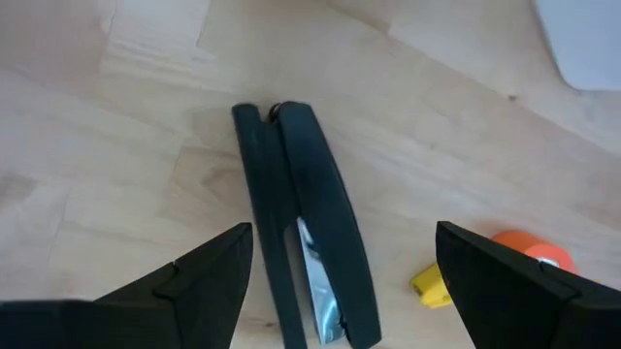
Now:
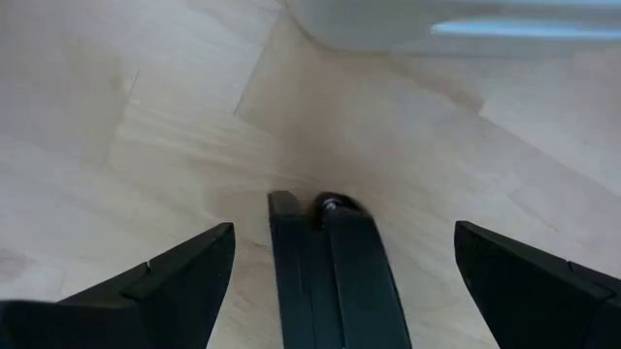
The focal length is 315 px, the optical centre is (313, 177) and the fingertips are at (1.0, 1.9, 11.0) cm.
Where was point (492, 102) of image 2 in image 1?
[396, 24]
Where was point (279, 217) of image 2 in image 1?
[244, 126]
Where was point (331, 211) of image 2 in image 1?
[281, 109]
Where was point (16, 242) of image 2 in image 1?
[21, 166]
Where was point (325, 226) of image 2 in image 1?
[278, 125]
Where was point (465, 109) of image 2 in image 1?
[375, 30]
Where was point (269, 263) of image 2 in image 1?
[239, 169]
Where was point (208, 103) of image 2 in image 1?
[174, 36]
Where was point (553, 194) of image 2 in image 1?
[451, 96]
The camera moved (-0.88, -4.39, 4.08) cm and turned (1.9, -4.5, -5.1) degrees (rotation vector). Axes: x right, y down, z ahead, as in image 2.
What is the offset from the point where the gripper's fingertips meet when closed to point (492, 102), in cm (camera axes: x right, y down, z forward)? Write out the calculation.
Match in image 1: (396, 24)
Lens distortion: small
Corrected for the turn = (396, 24) rotated by (-1.9, 4.5, 5.1) degrees = (435, 42)
Shift in y = 42 − 102 = -60 px
Pixels from centre = 42 − 177 = -135 px
Depth = (focal length × move down − pixels from centre × move ahead) ÷ shift = (315 × (-4.39) − (-135) × 4.08) ÷ (-60) = (-1382.85 − (-550.8)) ÷ (-60) = -832.05 ÷ (-60) = 13.9 cm
Right of the camera = (x − centre x) × depth ÷ focal length = (492 − 313) × 13.9 ÷ 315 = 7.9 cm
Down from the camera = (y − centre y) × depth ÷ focal length = (102 − 177) × 13.9 ÷ 315 = -3.3 cm
Offset = (right, down, depth) − fingertips = (7.9, -3.3, 13.9) − (1.0, 1.9, 11.0) = (6.9, -5.2, 2.9) cm
Between the fingers? no
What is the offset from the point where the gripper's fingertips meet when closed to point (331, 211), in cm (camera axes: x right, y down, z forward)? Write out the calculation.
Match in image 1: (281, 109)
Lens distortion: small
Corrected for the turn = (281, 109) rotated by (-1.9, 4.5, 5.1) degrees = (312, 119)
Shift in y = 119 − 211 = -92 px
Pixels from centre = 119 − 177 = -58 px
Depth = (focal length × move down − pixels from centre × move ahead) ÷ shift = (315 × (-4.39) − (-58) × 4.08) ÷ (-92) = (-1382.85 − (-236.64)) ÷ (-92) = -1146.21 ÷ (-92) = 12.5 cm
Right of the camera = (x − centre x) × depth ÷ focal length = (331 − 313) × 12.5 ÷ 315 = 0.7 cm
Down from the camera = (y − centre y) × depth ÷ focal length = (211 − 177) × 12.5 ÷ 315 = 1.3 cm
Offset = (right, down, depth) − fingertips = (0.7, 1.3, 12.5) − (1.0, 1.9, 11.0) = (-0.3, -0.6, 1.5) cm
Between the fingers? no
